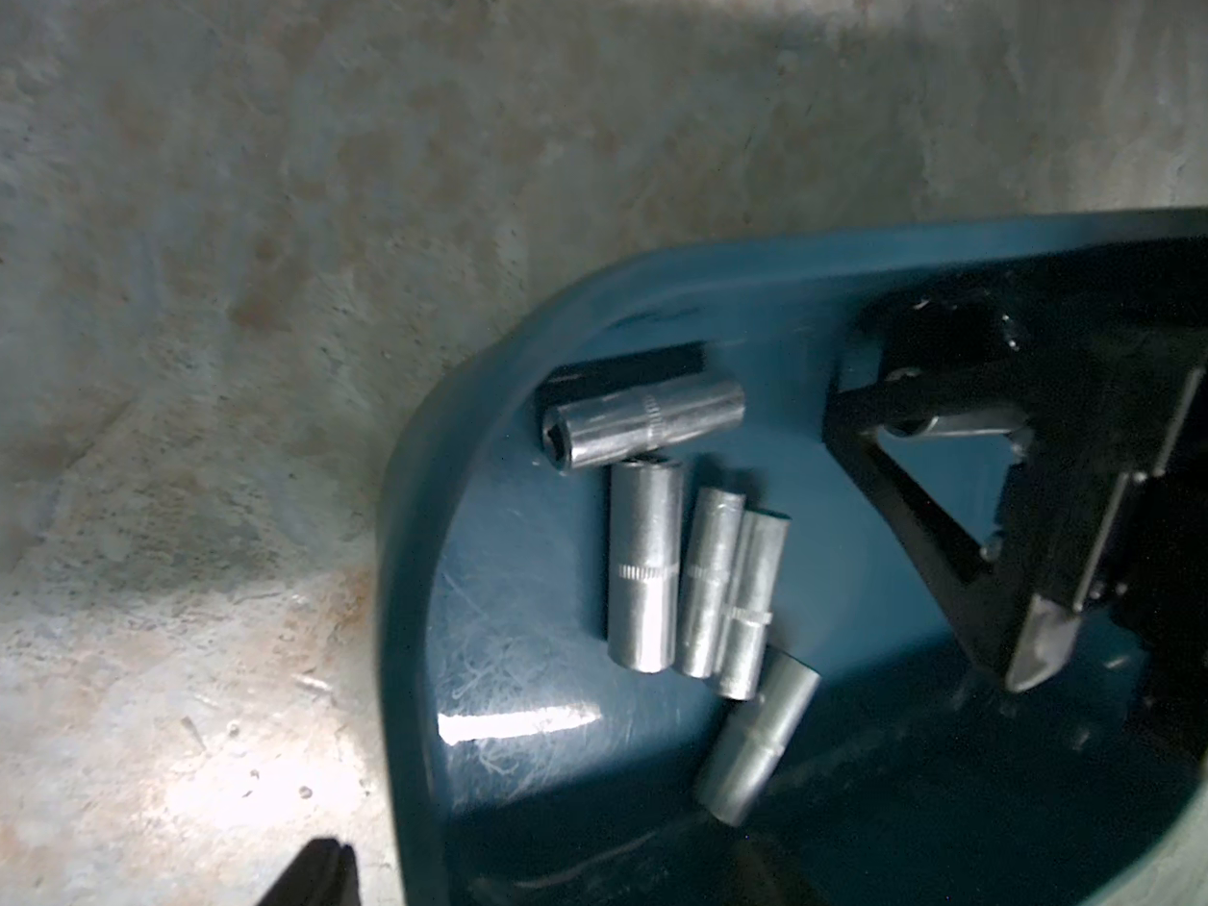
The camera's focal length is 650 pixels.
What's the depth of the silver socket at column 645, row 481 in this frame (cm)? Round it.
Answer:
around 15 cm
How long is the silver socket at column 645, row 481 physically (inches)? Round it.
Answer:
around 2 in
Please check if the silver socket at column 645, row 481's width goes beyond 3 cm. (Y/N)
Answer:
N
